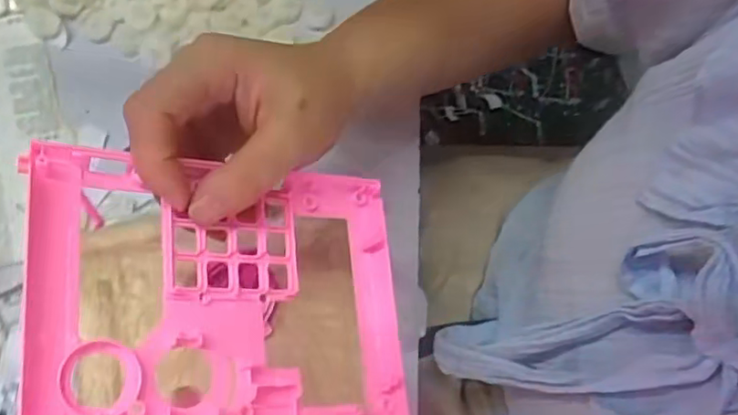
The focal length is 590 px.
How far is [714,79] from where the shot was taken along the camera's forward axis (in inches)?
9.80

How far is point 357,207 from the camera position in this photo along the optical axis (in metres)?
0.299

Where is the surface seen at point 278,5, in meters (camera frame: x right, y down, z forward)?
(-0.071, -0.150, 0.455)

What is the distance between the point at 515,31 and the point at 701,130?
0.479 feet

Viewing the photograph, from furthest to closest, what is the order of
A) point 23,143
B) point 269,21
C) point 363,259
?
1. point 269,21
2. point 23,143
3. point 363,259

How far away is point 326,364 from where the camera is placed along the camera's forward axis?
13.59 inches

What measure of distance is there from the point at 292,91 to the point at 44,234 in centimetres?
12.0

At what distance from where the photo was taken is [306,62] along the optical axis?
0.900ft

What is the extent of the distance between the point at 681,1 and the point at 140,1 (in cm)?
33.8

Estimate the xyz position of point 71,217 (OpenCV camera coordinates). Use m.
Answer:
(-0.123, 0.004, 0.229)

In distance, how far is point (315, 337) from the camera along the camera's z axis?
1.146ft

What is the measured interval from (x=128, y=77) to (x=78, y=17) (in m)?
0.062

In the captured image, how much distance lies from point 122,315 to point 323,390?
0.130 m

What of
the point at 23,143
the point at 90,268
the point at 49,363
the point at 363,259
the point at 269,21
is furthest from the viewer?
the point at 269,21

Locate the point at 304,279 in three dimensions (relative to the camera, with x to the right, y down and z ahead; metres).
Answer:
(-0.041, 0.045, 0.359)

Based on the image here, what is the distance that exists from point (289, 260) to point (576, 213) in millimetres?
162

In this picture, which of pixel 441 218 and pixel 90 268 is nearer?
pixel 90 268

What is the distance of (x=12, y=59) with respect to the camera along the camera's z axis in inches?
15.85

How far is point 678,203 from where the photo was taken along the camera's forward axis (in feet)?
0.881

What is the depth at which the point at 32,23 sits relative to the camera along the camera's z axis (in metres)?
0.414

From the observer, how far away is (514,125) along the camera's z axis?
0.784 metres

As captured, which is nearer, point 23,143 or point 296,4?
point 23,143

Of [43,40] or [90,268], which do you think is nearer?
[90,268]
